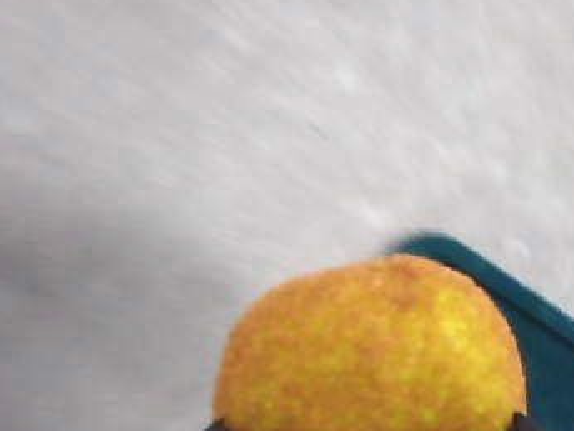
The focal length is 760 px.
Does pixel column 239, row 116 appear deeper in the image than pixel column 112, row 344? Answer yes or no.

yes

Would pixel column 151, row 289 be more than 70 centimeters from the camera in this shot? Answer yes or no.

no

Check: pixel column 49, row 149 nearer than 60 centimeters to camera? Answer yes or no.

yes

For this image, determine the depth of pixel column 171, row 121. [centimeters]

43.4

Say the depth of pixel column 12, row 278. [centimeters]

38.8

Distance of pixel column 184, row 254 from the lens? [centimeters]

39.5

